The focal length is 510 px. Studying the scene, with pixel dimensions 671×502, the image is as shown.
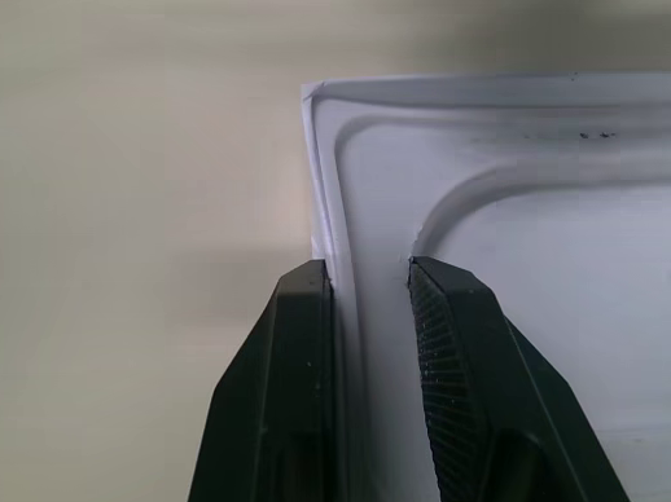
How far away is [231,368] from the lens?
0.221ft

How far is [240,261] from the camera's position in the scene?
10.2 centimetres

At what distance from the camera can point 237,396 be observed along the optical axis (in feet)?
0.210

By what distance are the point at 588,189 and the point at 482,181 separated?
24 millimetres

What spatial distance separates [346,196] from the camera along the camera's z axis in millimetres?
105

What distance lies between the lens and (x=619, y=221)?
0.364 feet

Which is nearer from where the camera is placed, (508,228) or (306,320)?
(306,320)

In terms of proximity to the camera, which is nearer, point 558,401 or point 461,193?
point 558,401

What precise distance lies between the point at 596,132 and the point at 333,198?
0.061 metres

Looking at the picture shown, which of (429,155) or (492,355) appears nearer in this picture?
(492,355)

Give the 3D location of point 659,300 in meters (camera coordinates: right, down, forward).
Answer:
(0.067, 0.010, 0.106)

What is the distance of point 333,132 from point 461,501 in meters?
0.073

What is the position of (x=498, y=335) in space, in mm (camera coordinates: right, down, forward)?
(22, 11, 69)

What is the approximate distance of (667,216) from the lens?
0.112 metres

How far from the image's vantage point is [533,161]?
112 millimetres

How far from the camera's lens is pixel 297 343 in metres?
0.069

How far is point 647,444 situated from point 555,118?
2.67 inches

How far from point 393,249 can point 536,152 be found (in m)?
0.040

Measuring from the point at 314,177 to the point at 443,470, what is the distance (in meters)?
0.060

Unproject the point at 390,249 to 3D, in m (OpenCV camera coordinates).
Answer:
(0.011, 0.000, 0.102)

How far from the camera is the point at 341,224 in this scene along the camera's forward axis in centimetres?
10.2
